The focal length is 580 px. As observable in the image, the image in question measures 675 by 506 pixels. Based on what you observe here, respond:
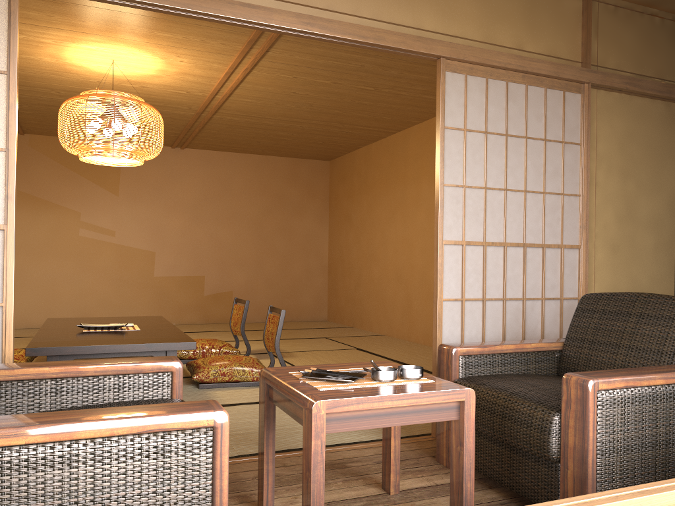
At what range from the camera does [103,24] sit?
3999 mm

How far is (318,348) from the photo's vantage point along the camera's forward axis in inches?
239

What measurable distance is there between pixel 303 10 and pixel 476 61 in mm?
938

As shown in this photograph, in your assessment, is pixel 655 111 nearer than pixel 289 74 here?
Yes

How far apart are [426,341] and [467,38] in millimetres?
3944

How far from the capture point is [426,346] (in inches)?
252

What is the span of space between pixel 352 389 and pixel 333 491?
713 mm

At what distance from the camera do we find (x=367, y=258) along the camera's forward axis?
7844 millimetres

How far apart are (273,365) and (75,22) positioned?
284 centimetres

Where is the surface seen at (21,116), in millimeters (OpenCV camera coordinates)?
(-3579, -1674, 6617)

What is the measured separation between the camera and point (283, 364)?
4226mm

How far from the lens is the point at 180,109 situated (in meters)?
6.20

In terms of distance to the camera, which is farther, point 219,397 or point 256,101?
point 256,101

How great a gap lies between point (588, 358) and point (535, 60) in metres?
1.64

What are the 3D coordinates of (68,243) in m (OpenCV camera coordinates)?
(-3.54, -0.28, 7.70)

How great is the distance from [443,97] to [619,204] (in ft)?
4.53

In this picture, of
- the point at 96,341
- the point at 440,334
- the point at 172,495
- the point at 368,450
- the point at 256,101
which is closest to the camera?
the point at 172,495

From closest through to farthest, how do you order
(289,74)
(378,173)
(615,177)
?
1. (615,177)
2. (289,74)
3. (378,173)

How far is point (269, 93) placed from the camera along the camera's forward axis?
18.3 feet

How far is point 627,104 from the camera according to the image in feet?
11.7

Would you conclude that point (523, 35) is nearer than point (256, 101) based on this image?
Yes

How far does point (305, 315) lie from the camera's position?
8992mm

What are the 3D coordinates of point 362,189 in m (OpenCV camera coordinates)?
(0.34, -1.03, 8.03)
